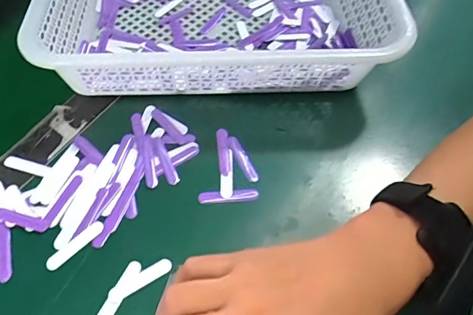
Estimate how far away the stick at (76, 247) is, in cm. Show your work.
Edges: (46, 268), (102, 222)
Actual size ≈ 5.9 cm
Size in pixels = √((102 − 46)² + (268 − 222)²) = 72 px
Focal length ≈ 420 px
Depth = focal length × actual size / size in pixels = 420 × 5.9 / 72 = 34.4 cm
